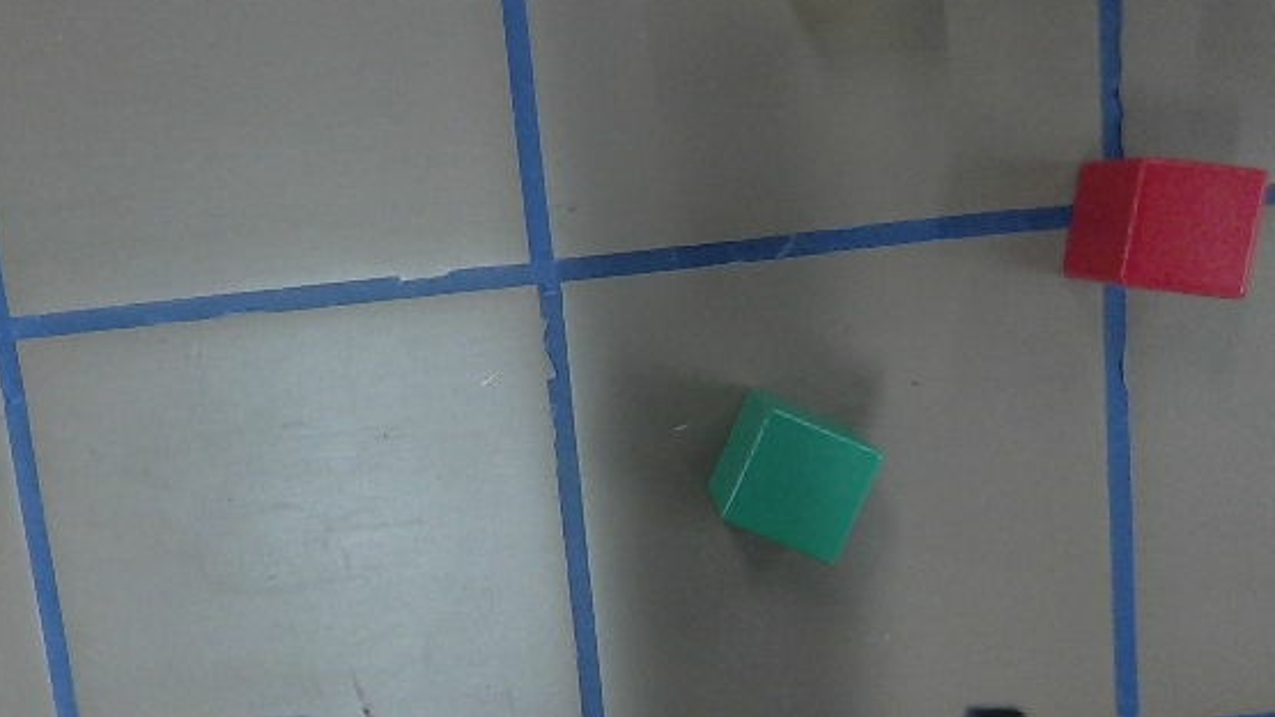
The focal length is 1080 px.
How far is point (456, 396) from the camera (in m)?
0.469
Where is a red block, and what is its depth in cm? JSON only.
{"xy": [1154, 224], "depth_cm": 40.7}
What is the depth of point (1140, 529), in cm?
47.5
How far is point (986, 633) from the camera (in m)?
0.484
